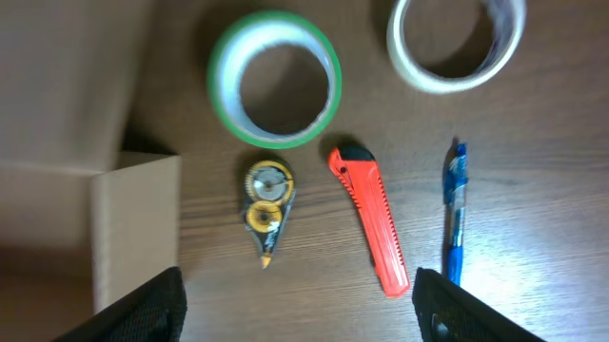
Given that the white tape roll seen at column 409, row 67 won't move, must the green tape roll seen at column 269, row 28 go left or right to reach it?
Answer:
right
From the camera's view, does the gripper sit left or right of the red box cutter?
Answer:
left
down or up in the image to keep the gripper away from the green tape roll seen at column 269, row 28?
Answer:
down
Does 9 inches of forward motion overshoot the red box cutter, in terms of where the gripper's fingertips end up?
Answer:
yes
